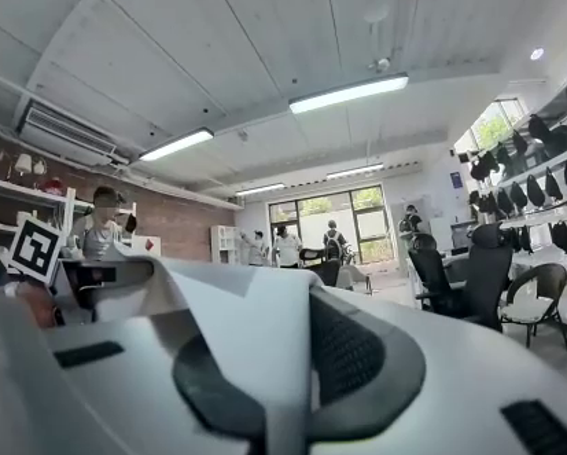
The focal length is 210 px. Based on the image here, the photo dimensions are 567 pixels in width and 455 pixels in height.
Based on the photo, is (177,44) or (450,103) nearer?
(177,44)

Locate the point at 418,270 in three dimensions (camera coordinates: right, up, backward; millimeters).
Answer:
(1241, -446, -1719)

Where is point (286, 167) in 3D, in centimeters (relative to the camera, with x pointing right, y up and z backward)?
(4.2, 122.1, -406.1)

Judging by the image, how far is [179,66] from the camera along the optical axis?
4.930 ft

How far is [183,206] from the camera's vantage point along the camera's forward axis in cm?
470.0

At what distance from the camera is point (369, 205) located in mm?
4677

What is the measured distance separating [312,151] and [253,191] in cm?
175.3

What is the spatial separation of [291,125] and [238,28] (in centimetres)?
163.1

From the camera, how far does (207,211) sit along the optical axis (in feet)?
17.73

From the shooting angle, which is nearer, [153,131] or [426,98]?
[426,98]

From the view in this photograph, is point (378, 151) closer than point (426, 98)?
No

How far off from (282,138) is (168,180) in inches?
117.10

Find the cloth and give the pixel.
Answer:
(236, 322)

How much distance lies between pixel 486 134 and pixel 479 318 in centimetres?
678.2

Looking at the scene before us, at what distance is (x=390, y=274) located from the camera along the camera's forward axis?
4549 millimetres

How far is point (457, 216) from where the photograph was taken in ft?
13.51

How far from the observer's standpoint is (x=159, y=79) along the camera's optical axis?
161.1cm

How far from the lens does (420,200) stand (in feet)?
14.38
